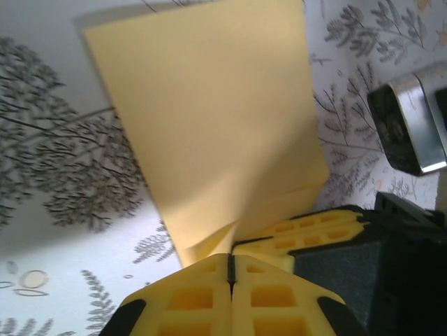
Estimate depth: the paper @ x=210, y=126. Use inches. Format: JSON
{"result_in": 4.7}
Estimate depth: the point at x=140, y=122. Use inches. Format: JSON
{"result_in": 4.0}
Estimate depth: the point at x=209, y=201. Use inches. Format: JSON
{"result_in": 5.1}
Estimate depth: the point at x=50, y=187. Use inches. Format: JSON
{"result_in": 3.6}
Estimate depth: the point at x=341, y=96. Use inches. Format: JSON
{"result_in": 6.3}
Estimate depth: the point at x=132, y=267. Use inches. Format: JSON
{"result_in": 4.5}
